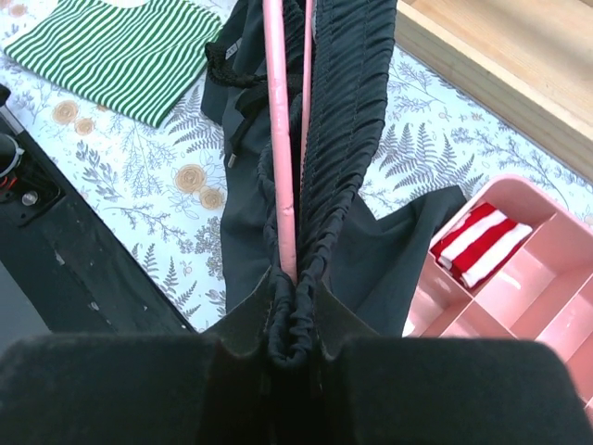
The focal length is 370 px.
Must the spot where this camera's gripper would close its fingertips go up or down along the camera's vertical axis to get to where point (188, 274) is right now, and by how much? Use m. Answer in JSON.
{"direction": "down", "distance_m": 0.037}

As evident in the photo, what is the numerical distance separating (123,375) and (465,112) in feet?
1.680

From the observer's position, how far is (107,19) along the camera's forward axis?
0.536m

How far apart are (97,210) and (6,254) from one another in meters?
0.124

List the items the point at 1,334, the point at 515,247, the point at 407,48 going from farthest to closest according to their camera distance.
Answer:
the point at 407,48 → the point at 1,334 → the point at 515,247

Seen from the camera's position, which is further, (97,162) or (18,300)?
(97,162)

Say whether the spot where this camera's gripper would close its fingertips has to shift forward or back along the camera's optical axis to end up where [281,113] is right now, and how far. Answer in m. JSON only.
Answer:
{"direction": "back", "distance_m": 0.041}

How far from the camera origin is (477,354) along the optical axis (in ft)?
0.108

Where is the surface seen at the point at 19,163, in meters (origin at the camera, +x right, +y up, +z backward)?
(-0.364, 0.083, -0.472)

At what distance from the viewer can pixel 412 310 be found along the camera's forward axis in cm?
39.0

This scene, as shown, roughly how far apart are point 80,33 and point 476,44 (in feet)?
1.847

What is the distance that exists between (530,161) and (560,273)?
0.453ft

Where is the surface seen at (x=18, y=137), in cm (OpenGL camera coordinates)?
(-38.4, 12.2, -49.5)

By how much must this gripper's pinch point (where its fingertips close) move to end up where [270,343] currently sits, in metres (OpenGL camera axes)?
(-0.004, -0.004, 0.078)

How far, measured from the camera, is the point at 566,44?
474 millimetres

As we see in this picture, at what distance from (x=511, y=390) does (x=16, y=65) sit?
0.711 meters

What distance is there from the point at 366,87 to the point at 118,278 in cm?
39.8

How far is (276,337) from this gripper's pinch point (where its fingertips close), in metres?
0.069

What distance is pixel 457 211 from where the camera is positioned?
1.178ft

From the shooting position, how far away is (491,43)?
19.03 inches

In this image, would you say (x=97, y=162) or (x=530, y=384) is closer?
(x=530, y=384)

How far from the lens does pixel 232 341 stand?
7.3cm

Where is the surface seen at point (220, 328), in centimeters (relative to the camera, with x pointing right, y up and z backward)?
(-1.7, -2.3, -8.2)

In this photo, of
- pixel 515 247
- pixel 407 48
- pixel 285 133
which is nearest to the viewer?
pixel 285 133

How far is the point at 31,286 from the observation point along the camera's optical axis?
1.416 ft

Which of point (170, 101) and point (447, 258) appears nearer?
point (447, 258)

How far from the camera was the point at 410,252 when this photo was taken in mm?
323
